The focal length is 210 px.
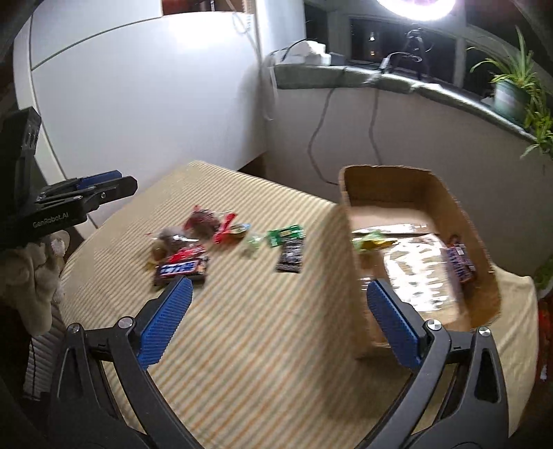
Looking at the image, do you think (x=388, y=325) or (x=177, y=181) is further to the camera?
(x=177, y=181)

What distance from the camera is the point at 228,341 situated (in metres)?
0.197

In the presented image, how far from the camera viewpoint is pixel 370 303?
10.1 cm

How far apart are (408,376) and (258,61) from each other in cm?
80.7

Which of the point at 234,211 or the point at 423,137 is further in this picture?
the point at 423,137

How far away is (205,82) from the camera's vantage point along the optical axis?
0.453m

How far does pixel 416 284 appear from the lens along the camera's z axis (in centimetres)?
17.9

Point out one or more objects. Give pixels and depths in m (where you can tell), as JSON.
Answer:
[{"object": "white cabinet", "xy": [139, 104], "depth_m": 0.340}, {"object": "cardboard box", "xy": [346, 248]}, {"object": "red packet", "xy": [204, 220], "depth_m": 0.292}, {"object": "windowsill", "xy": [381, 78], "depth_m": 0.397}, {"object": "potted plant", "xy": [512, 89]}, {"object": "striped tablecloth", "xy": [259, 327], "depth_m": 0.208}]

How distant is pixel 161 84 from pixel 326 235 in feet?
1.559

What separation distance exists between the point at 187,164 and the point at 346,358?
0.504 meters

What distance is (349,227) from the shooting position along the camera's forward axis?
0.224 m

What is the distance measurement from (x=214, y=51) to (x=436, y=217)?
631 millimetres

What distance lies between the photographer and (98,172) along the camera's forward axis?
32.2 cm

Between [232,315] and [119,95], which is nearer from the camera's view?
[232,315]

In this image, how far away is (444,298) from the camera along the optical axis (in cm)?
16.2

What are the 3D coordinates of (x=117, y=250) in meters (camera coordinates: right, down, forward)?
(-0.284, 0.058, 0.293)

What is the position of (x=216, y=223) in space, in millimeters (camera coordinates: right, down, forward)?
(-89, 8, 299)

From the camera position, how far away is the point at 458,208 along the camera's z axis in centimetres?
22.1
